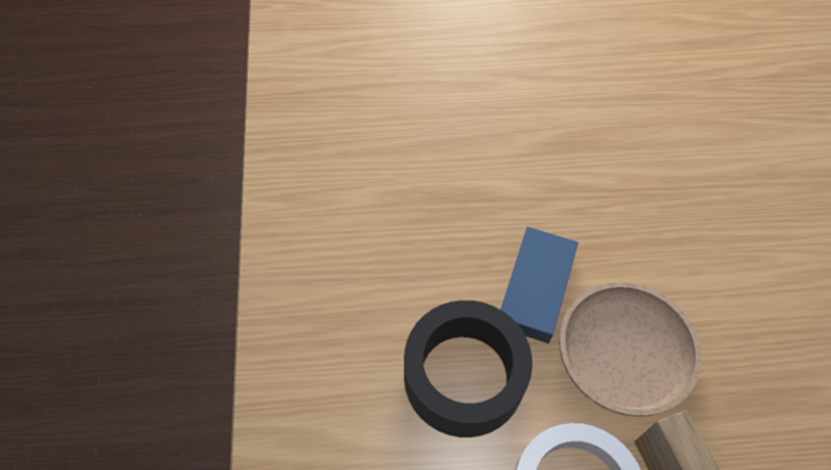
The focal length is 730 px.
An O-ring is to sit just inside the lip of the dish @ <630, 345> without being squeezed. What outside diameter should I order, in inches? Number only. 4.5
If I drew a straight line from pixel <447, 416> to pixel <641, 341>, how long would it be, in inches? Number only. 8.0
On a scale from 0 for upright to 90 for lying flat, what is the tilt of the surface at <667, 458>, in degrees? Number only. 0
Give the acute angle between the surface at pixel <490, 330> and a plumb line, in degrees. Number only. 1
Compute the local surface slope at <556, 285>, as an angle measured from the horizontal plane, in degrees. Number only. 0
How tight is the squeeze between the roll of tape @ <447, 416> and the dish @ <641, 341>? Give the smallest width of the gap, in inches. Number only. 1.3
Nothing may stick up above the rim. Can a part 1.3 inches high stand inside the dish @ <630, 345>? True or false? false
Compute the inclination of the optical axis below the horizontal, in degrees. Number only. 61
